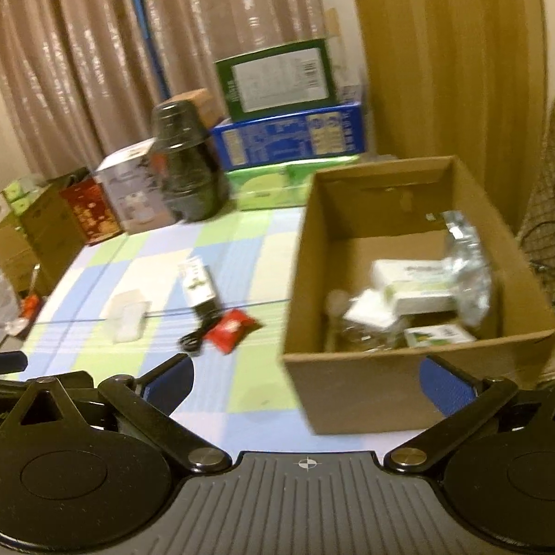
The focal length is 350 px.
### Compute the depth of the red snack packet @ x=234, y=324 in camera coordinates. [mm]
428 millimeters.

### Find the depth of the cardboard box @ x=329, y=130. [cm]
55.2 centimeters.

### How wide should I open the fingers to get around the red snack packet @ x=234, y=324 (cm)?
3.7 centimeters.

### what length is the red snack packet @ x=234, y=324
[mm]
57 millimeters.

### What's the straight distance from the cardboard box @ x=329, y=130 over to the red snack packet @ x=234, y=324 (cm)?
35.6 centimeters.

